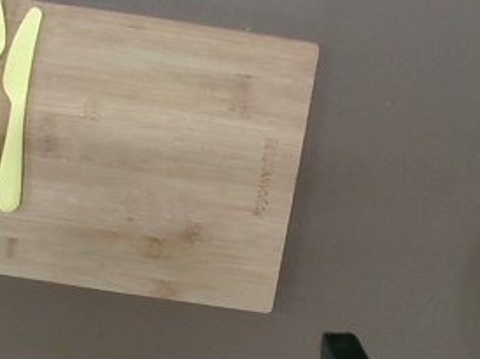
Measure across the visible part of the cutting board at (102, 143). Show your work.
Real size ≈ 23.9 cm
Endpoints: (81, 286), (122, 14)
Apparent size = √((122 - 81)² + (286 - 14)²) = 275 px
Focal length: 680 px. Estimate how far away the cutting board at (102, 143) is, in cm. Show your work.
Distance from the camera = focal length · real size / apparent size = 680 · 23.9 / 275 = 59.1 cm
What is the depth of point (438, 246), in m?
0.60
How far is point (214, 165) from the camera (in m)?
0.58
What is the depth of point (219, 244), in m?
0.59
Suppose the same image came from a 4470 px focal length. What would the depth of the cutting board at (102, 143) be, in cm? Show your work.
Distance from the camera = focal length · real size / apparent size = 4470 · 23.9 / 275 = 388.5 cm
